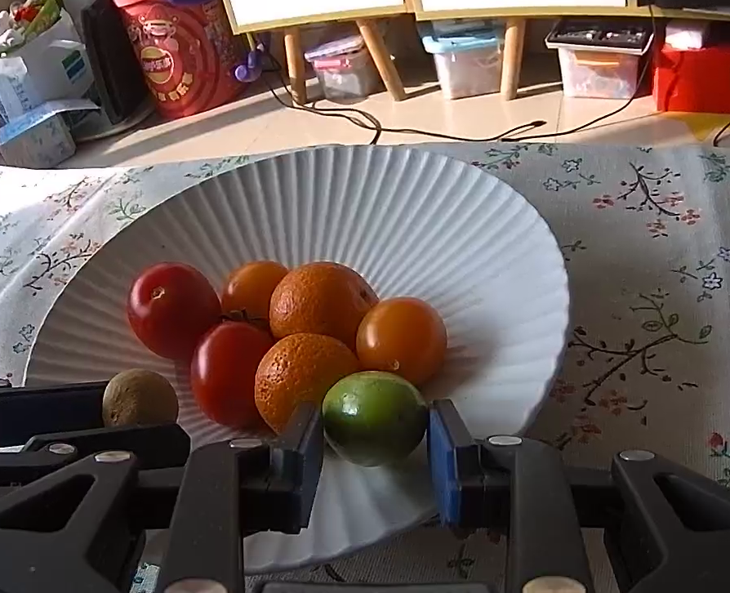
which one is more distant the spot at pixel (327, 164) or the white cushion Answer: not in frame
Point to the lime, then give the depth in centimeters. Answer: (376, 417), 13.7 centimeters
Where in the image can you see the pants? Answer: not in view
